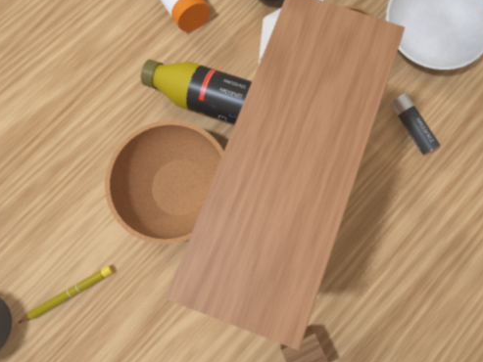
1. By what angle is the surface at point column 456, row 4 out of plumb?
53 degrees
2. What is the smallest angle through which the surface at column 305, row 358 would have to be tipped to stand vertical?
90 degrees
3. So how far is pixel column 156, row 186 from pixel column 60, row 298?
151 millimeters
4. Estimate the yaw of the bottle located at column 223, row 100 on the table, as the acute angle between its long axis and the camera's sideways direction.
20 degrees
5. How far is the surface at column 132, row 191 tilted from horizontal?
53 degrees
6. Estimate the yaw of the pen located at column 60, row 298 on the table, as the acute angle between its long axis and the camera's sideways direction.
30 degrees
